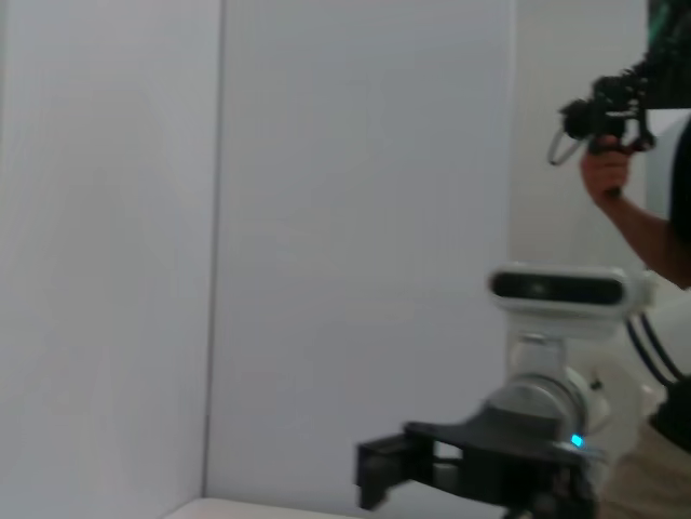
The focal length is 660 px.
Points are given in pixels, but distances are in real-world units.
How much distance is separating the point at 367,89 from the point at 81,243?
1.353 ft

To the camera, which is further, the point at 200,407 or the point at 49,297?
the point at 200,407

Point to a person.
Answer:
[648, 233]

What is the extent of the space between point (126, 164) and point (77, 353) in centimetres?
19.6

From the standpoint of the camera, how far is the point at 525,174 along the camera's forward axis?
159.7 centimetres

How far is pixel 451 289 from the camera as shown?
32.20 inches

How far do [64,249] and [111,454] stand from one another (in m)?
0.226

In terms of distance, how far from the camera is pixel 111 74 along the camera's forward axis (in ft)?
2.108

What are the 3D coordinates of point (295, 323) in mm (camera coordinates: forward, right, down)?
(858, -56, 80)

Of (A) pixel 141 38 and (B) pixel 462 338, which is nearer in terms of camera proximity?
(A) pixel 141 38

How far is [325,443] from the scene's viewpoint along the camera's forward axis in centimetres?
84.6

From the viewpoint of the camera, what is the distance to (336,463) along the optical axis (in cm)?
84.2

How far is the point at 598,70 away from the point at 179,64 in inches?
45.60

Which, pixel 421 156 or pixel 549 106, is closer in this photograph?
pixel 421 156

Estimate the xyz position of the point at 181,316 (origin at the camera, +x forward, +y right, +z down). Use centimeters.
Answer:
(80.3, -19.0, 6.5)

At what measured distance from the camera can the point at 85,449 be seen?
25.00 inches

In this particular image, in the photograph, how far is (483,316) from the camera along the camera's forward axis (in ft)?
2.658

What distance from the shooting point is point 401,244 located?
0.831 metres
